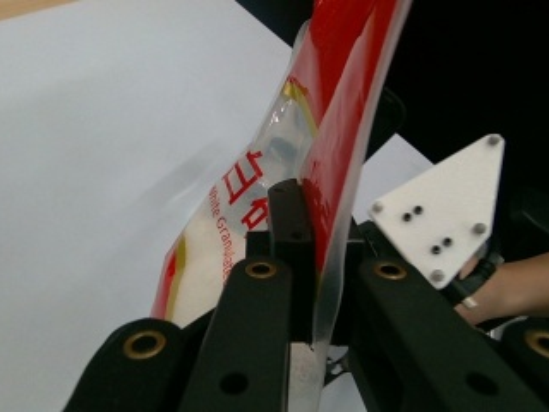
Question: Is point (84, 69) less than 71 centimetres from the camera?
Answer: Yes.

Question: Could you figure out which of point (163, 254) and point (414, 186) is farther away?
Answer: Point (163, 254).

Question: Depth of point (40, 76) from the viewer? A rough figure will do. Don't use digits.
Answer: Thirty-three centimetres.

